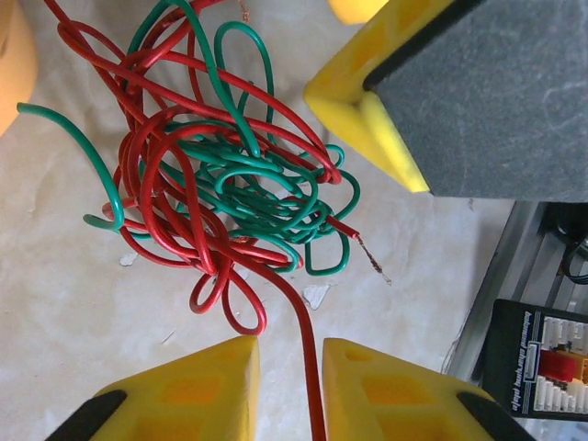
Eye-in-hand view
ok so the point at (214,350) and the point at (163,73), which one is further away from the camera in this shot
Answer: The point at (163,73).
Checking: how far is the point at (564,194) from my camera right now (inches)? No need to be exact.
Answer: 3 inches.
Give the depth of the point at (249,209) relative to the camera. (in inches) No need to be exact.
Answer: 6 inches.
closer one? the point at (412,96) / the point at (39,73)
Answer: The point at (412,96).
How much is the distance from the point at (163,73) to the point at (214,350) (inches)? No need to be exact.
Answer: 6 inches.
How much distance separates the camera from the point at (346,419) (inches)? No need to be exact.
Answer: 2 inches.
